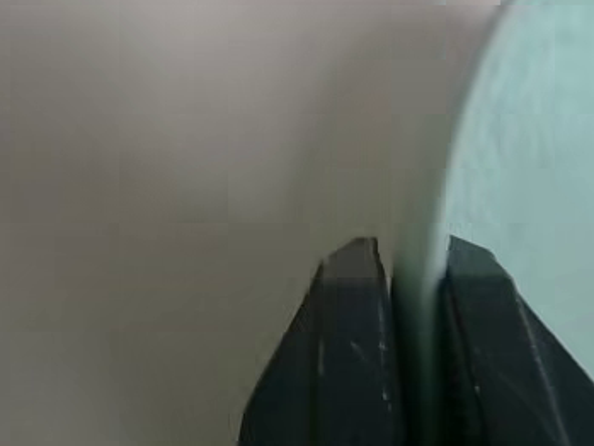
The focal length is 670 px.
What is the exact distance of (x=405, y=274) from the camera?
8.1 centimetres

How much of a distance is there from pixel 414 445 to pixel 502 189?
0.072m

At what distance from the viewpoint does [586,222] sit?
15.1 centimetres

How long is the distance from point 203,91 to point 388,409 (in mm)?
85

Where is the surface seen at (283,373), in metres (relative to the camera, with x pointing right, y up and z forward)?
(-0.001, -0.015, 0.068)

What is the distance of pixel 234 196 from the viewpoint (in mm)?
126

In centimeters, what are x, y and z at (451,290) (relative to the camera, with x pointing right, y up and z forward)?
(1.7, -0.8, 7.5)

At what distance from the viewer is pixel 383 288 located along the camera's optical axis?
0.248ft

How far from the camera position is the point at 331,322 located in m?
0.071

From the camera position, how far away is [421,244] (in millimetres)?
84

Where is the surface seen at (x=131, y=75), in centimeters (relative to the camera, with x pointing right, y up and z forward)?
(-3.0, 2.7, 12.4)

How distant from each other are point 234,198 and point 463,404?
7.0 centimetres

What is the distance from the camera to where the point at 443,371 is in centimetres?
7.2

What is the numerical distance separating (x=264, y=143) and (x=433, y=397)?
0.241ft

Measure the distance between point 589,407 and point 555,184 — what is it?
3.45 inches

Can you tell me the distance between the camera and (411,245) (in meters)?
0.084

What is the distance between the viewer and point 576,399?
0.215 ft
